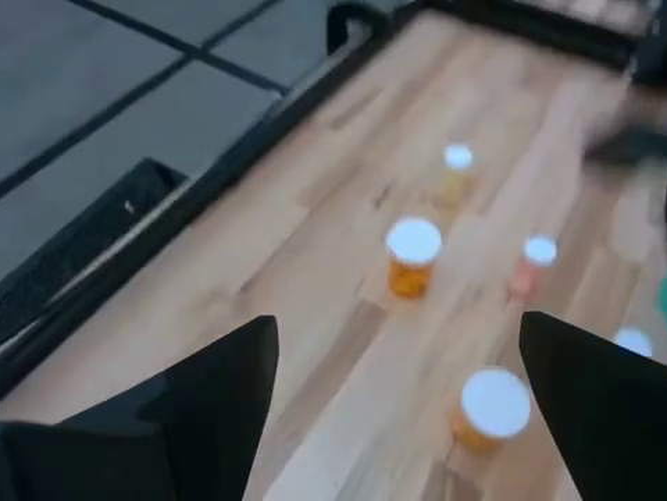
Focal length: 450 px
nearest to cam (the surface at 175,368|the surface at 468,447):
The surface at 175,368
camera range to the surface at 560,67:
59.8 cm
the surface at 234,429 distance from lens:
8.0 cm
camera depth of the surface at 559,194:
47.5 cm
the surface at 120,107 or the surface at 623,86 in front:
The surface at 623,86
